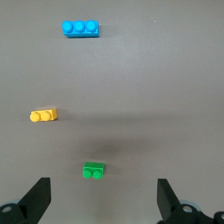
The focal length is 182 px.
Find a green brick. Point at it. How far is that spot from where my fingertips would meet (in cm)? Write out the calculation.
Where the fingertips would meet: pixel (104, 182), depth ≈ 16.4 cm
Green brick: pixel (94, 170), depth ≈ 55.9 cm
Ahead = object depth - fingertip depth = 55.9 - 16.4 = 39.5 cm
Right of the fingertips ≈ -5.8 cm
Down from the fingertips ≈ 11.1 cm
Distance = √(ahead² + right² + down²) = √(39.5² + (-5.8)² + 11.1²) = 41.4 cm
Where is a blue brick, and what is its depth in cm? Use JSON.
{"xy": [80, 28], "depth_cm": 47.5}
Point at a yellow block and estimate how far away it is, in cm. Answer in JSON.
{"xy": [43, 115], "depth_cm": 51.7}
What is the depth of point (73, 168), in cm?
60.4
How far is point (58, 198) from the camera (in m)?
0.626
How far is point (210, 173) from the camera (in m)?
0.602
